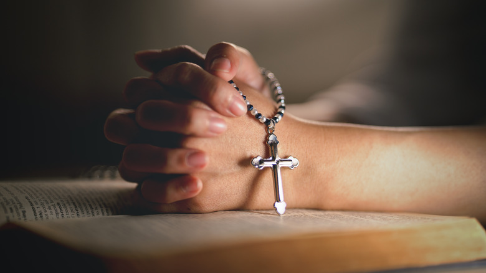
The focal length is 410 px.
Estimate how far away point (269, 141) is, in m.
0.266
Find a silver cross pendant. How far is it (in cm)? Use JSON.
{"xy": [276, 170], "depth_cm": 25.7}
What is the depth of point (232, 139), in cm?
26.0
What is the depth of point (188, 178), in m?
0.246
